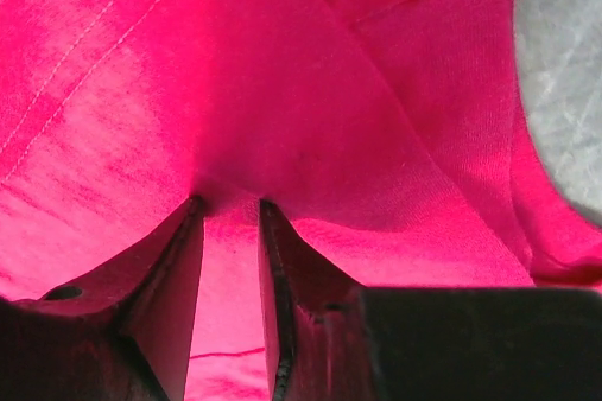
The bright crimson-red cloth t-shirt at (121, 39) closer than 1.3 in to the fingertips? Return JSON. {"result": false}
